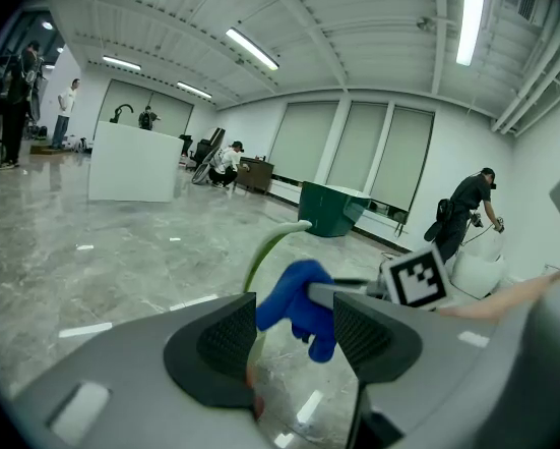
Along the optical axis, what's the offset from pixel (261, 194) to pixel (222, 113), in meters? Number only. 1.79
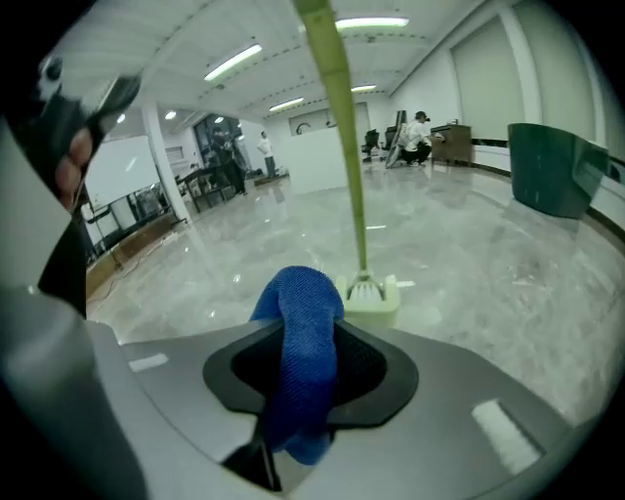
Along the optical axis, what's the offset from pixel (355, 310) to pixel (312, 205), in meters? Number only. 0.84
